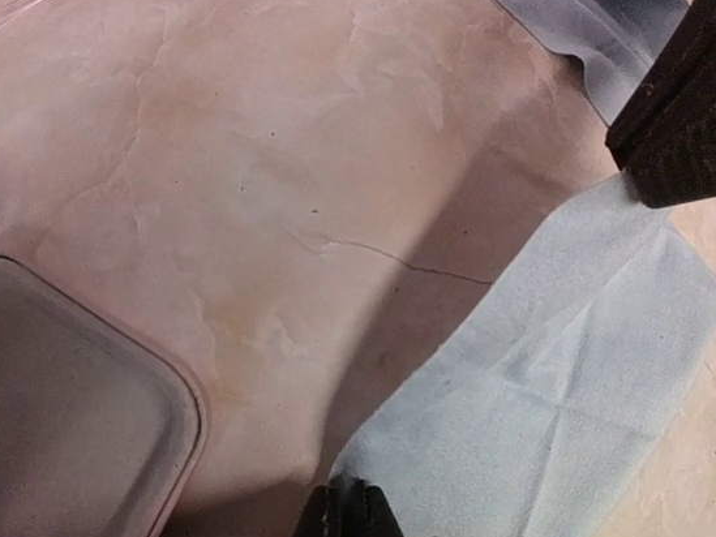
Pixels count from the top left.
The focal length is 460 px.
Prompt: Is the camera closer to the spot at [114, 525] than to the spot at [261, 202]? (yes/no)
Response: yes

